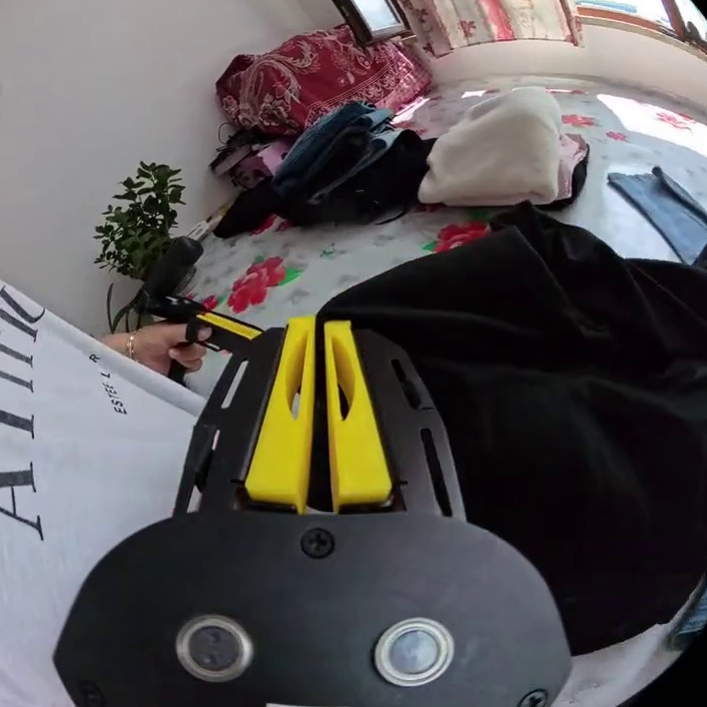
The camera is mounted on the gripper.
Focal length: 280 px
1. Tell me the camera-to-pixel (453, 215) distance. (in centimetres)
52.8
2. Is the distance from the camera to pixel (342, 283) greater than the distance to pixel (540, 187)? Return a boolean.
true
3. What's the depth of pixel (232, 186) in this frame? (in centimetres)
112.6
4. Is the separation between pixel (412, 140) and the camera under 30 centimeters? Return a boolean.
false
